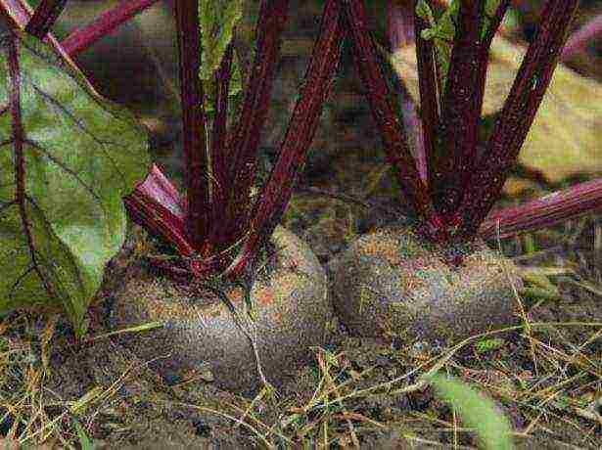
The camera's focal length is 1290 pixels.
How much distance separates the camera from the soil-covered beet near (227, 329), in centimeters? About 51.5 cm.
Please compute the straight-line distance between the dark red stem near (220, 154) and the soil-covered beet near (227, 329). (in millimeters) About 71 mm.
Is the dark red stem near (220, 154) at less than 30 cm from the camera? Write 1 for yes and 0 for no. 0
